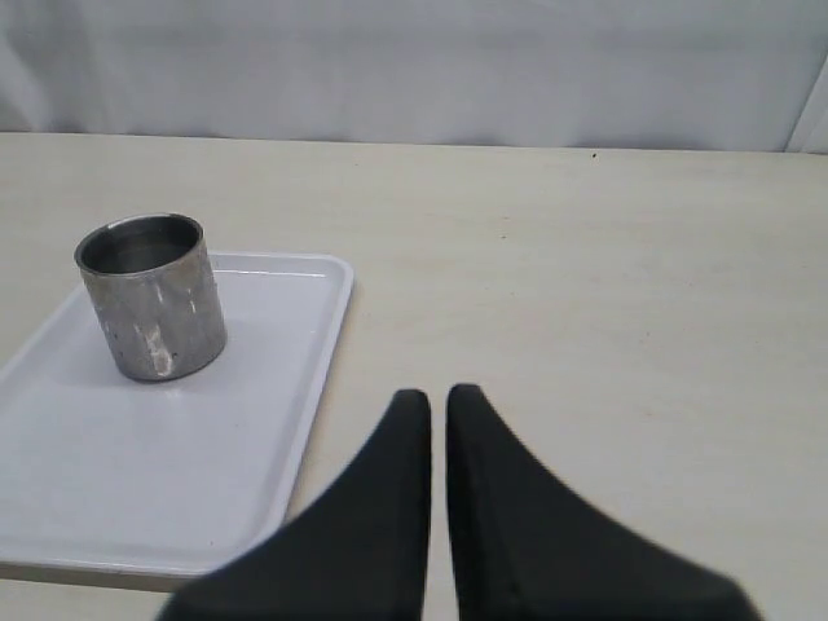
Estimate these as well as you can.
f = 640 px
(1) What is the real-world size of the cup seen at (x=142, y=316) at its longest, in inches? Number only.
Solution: 4.2
